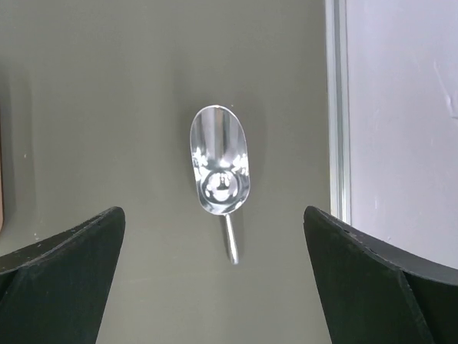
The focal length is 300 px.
Prompt: Is the gripper going to be short of the shiny metal scoop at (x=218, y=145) even after moving 13 inches in the direction it points? Yes or no?
Response: No.

